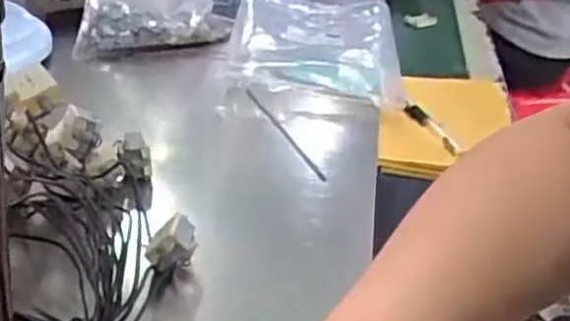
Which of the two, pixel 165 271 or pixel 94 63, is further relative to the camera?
pixel 94 63

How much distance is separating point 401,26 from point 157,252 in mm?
689

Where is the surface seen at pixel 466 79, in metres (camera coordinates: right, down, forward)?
(0.203, -0.092, 0.897)

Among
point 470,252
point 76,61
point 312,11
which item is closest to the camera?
point 470,252

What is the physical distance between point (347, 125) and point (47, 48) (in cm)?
33.0

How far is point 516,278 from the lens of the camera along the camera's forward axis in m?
0.369

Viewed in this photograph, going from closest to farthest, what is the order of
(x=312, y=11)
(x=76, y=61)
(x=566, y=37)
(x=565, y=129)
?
(x=565, y=129) < (x=76, y=61) < (x=312, y=11) < (x=566, y=37)

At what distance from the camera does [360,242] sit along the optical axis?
34.43 inches

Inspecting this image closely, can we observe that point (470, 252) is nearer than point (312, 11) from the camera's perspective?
Yes

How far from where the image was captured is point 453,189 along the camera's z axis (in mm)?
389

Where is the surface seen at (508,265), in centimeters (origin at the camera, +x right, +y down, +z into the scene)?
(10.3, 5.0, 36.7)

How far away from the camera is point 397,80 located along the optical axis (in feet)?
2.833

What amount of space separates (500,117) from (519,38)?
2.053 feet

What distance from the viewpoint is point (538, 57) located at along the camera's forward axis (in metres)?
1.596

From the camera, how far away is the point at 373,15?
964 millimetres

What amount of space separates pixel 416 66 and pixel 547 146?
2.269 ft

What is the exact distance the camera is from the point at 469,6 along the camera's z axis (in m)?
1.201

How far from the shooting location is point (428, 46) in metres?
1.109

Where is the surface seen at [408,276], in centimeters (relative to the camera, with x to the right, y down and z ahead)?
(5.3, 5.1, 33.6)

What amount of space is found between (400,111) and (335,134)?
0.219 ft

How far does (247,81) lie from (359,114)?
0.383 feet

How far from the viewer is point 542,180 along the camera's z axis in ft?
1.326
